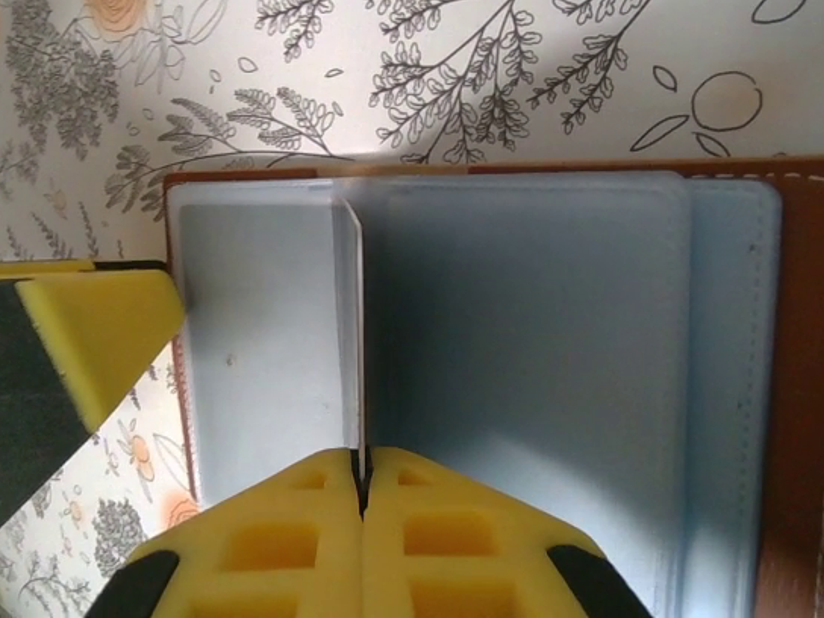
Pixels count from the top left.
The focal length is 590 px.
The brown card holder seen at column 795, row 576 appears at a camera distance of 85 mm.
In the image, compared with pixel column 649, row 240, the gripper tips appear lower.
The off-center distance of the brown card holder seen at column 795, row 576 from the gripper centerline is 63 mm right.
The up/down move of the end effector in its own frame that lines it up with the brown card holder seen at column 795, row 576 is 7 mm down.
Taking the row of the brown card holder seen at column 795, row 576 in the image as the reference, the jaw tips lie above it.
